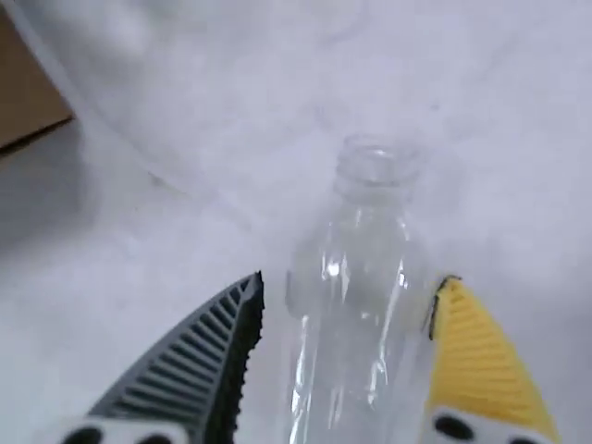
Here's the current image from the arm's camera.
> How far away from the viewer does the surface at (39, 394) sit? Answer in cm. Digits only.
24.1
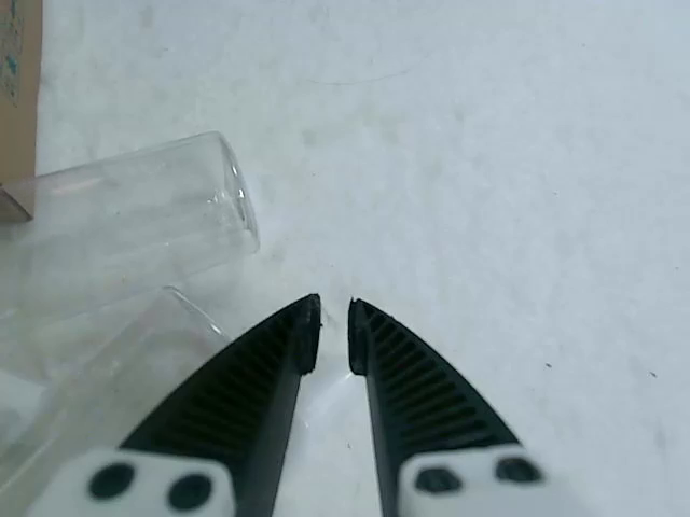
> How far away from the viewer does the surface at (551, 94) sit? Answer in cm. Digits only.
25.2
